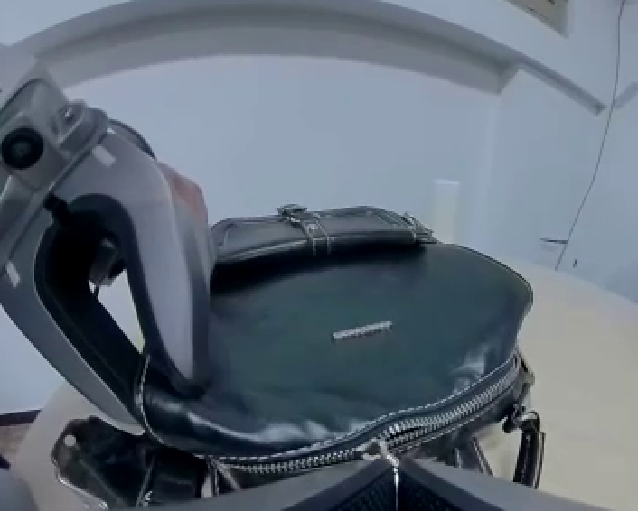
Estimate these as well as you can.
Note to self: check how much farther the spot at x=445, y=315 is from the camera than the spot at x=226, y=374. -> 0.034 m.
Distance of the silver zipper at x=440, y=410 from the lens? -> 0.104 m.
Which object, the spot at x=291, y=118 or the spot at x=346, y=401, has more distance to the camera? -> The spot at x=291, y=118.
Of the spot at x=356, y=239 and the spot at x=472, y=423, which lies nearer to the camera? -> The spot at x=472, y=423.
